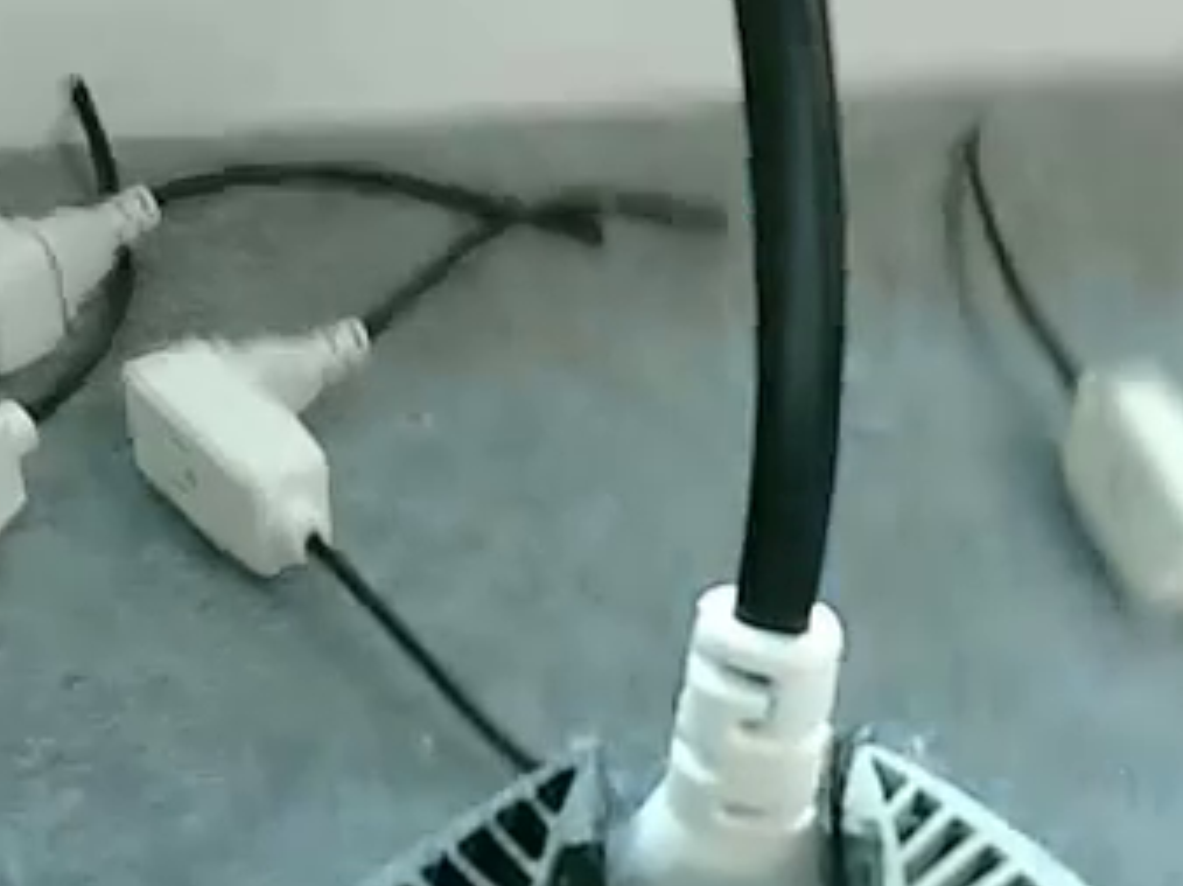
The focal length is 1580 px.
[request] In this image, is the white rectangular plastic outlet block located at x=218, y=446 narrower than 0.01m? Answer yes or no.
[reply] No
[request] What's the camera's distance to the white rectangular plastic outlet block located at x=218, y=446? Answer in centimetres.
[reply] 32.8
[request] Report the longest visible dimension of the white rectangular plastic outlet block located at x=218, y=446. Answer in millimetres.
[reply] 55
